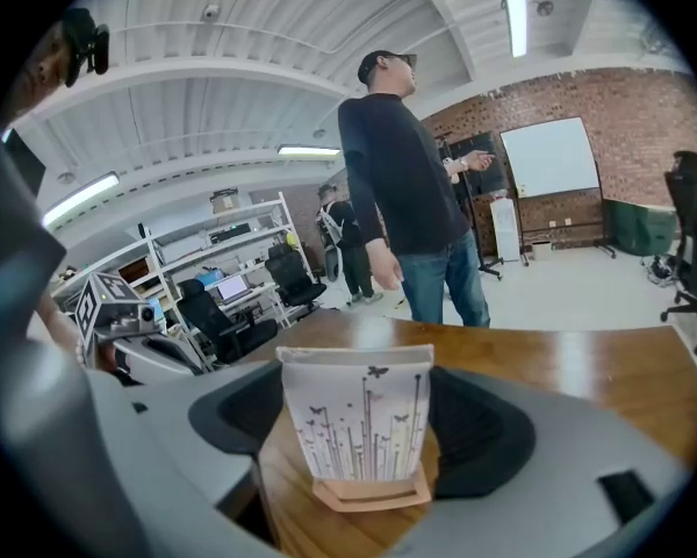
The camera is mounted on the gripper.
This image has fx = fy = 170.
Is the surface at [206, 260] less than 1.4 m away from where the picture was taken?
No.
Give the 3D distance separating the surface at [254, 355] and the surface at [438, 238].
Best guess: 0.75 m.
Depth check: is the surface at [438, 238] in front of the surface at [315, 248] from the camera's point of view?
Yes.
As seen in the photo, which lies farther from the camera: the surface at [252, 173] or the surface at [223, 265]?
The surface at [223, 265] is further away.
